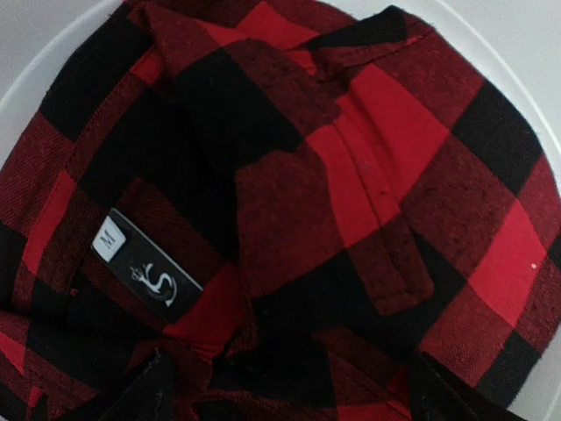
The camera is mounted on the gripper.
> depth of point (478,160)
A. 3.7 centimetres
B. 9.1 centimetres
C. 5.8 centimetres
B
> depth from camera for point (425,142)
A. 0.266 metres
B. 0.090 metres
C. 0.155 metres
B
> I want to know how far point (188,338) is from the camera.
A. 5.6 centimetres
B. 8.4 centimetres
B
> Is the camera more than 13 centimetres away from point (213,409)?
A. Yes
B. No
B
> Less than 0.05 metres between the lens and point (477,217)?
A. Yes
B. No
B
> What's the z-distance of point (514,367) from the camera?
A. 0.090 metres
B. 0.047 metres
A
